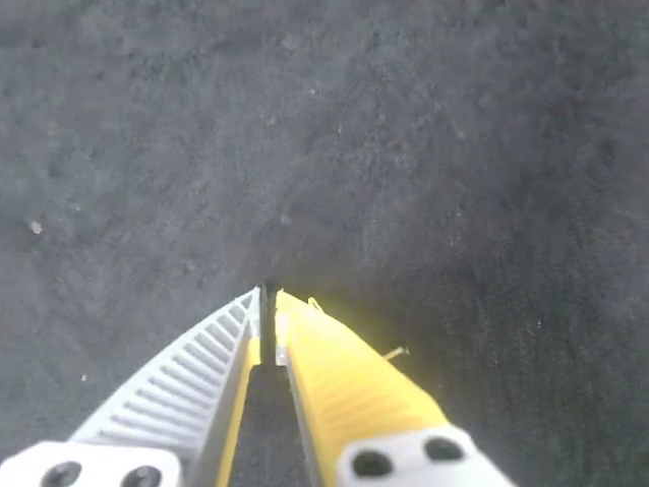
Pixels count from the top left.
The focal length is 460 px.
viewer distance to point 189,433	0.080 metres.
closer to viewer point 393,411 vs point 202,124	Point 393,411.
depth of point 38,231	0.119 metres.
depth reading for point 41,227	0.119 metres.
